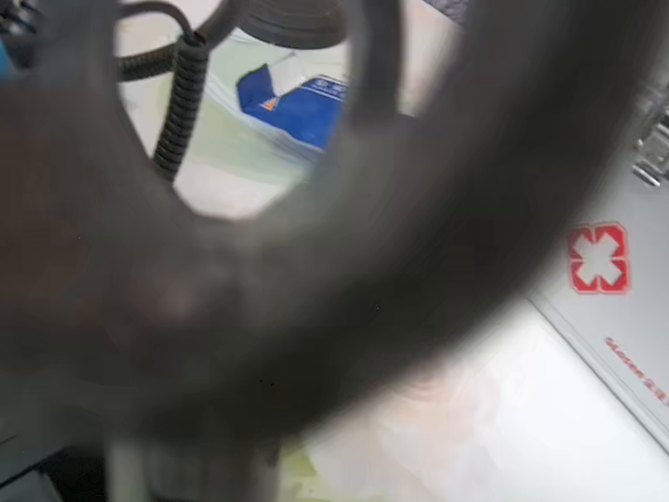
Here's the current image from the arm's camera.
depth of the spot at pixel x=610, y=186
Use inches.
I'd say 11.4 in.
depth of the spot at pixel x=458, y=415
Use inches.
I'd say 10.7 in.
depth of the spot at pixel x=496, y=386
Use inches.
I'd say 11.4 in.
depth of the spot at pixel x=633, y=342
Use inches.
I'd say 11.4 in.
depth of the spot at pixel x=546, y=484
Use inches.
I'd say 10.0 in.
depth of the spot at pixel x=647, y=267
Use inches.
I'd say 11.0 in.
